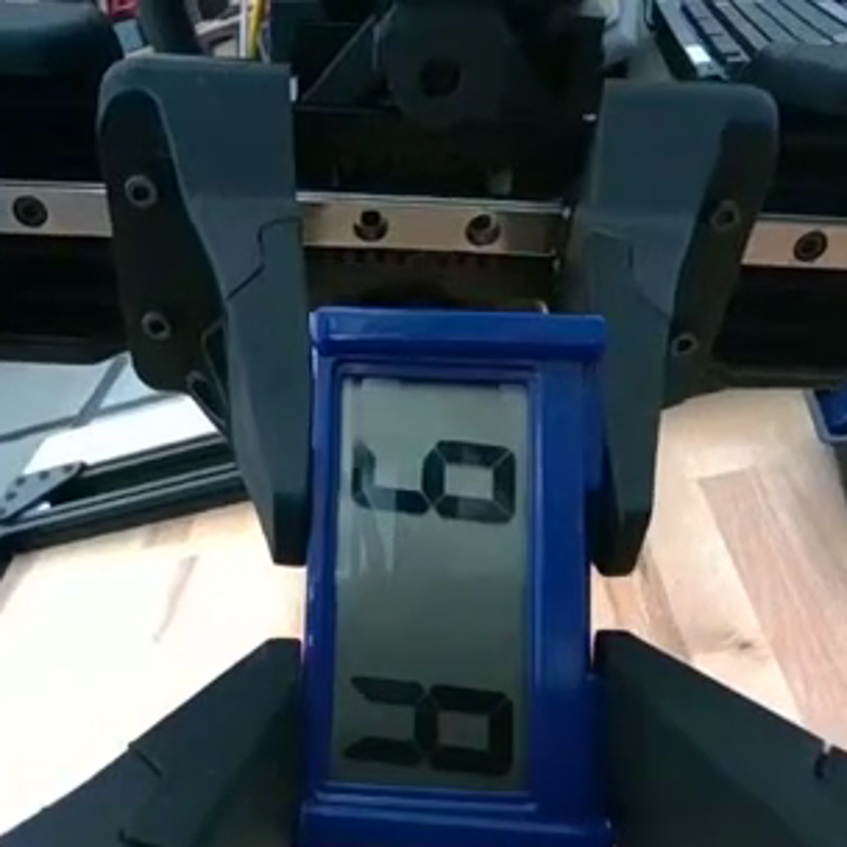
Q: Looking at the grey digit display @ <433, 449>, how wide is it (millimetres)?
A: Somewhere near 20 mm.
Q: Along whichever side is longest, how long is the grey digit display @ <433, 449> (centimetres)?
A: Looks like 4.4 cm.
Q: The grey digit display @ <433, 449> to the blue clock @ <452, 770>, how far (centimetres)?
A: I get 3.4 cm.
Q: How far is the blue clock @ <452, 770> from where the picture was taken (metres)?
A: The camera is 0.092 m from the blue clock @ <452, 770>.
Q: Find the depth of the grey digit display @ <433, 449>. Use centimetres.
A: Close to 10.0 cm.
